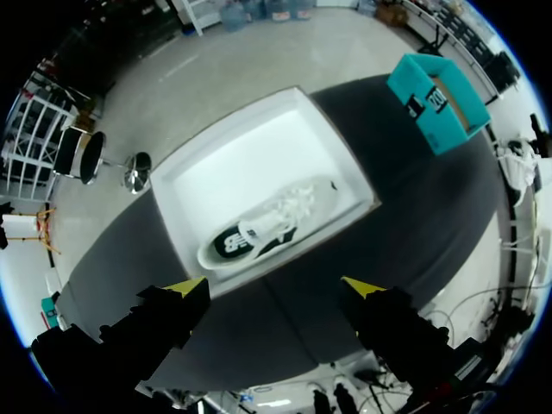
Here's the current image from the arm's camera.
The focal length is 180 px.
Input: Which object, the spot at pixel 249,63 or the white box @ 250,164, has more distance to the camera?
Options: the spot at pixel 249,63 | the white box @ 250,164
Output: the spot at pixel 249,63
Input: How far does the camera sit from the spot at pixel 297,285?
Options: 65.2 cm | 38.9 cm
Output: 38.9 cm
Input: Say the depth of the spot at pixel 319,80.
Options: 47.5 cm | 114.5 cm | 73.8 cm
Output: 114.5 cm
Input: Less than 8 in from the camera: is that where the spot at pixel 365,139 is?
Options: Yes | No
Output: No
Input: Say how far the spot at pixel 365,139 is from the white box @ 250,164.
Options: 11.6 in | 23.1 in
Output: 11.6 in
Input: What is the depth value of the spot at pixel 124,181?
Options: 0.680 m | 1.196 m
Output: 1.196 m
